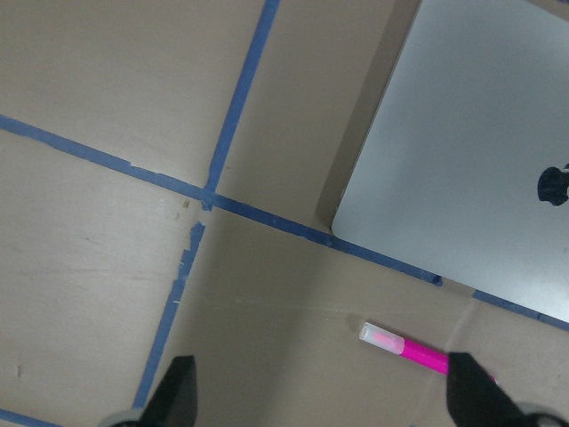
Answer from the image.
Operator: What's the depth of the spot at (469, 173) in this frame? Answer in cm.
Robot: Looks like 32.5 cm.
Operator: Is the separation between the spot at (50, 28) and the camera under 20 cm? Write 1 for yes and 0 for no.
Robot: 0
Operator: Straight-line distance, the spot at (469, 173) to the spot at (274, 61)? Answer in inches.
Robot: Close to 6.9 in.
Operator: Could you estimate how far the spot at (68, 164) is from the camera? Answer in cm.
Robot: 31.6 cm from the camera.
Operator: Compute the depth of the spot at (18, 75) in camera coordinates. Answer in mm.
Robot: Roughly 302 mm.
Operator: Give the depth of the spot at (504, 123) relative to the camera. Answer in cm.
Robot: Roughly 31.9 cm from the viewpoint.
